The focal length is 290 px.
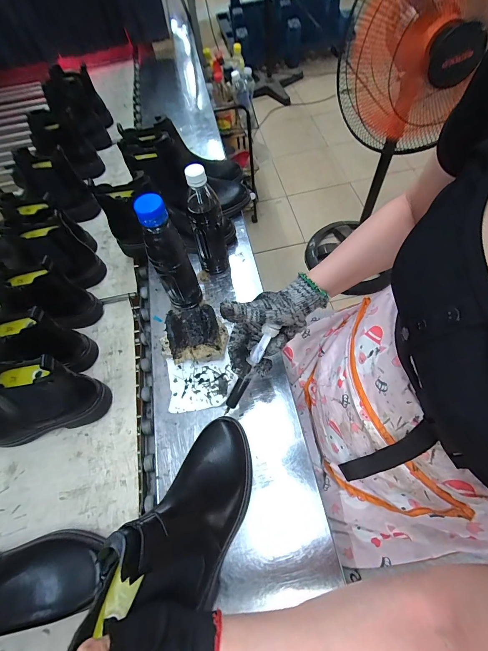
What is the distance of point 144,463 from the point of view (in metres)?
0.462

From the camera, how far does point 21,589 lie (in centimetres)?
35.2

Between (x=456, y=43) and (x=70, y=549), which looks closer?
(x=70, y=549)

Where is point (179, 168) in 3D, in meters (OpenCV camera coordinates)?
(-0.140, -0.338, 0.627)

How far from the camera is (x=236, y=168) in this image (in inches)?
27.55

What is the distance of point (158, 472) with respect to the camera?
435 millimetres

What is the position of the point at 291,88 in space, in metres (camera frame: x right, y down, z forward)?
(0.353, -1.766, 2.172)

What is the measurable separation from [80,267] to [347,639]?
0.701 m

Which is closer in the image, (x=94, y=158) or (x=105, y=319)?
(x=105, y=319)

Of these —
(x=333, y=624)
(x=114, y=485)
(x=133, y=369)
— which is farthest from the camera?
(x=133, y=369)

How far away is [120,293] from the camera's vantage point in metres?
0.651

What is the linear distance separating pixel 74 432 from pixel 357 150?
1987 mm

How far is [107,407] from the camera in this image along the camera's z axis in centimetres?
51.5

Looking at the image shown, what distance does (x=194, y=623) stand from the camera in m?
0.250

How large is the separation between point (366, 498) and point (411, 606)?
171 mm

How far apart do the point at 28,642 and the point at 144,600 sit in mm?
289

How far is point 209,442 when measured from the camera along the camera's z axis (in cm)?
40.4

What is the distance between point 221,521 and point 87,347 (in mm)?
379

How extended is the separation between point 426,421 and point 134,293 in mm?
574

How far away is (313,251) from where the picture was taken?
1.463 meters

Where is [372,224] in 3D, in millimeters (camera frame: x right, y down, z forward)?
(170, -133, 385)

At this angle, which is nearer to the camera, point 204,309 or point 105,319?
point 204,309

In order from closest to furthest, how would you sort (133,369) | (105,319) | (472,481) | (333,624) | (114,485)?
(333,624)
(472,481)
(114,485)
(133,369)
(105,319)
